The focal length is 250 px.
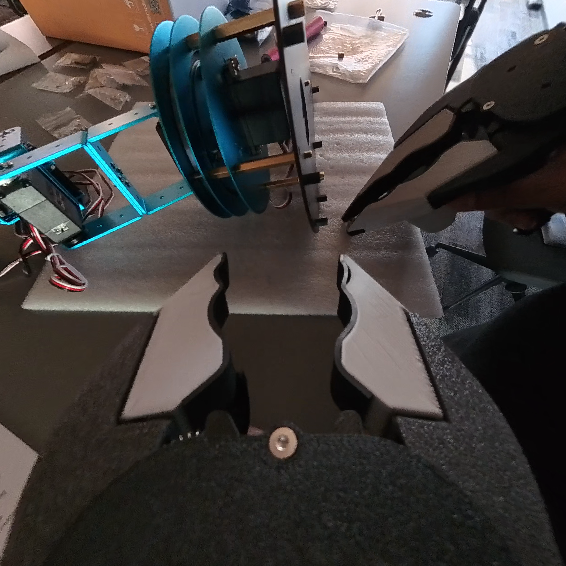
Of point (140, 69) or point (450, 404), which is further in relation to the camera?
point (140, 69)

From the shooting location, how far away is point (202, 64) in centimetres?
12.4

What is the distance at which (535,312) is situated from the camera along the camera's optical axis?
20.6cm

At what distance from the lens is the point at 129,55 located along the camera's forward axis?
1.277ft

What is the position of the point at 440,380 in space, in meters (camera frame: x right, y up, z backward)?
(0.043, -0.026, -0.068)

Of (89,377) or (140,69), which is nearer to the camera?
(89,377)

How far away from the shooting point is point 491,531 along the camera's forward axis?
41 mm

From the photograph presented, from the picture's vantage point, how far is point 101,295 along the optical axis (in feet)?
0.643

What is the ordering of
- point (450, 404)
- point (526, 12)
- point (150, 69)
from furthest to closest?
point (526, 12) → point (150, 69) → point (450, 404)

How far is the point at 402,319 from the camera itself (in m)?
0.088

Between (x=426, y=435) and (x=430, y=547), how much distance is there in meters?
0.021

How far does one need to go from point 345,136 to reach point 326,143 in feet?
0.081

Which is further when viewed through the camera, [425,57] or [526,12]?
[526,12]

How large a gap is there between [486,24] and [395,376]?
15.815 ft

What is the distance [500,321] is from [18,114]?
59.3cm

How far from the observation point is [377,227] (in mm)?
197

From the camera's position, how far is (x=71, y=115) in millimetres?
312

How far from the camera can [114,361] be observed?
74 mm

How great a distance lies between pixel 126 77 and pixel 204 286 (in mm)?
414

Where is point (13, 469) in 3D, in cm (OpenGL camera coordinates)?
(-15.4, -10.7, -14.9)

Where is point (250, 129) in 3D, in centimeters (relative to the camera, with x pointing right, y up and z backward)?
(-2.1, 10.5, -17.0)

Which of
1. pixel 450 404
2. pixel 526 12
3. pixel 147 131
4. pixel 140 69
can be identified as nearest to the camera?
pixel 450 404

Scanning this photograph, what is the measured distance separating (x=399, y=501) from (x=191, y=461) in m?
0.038
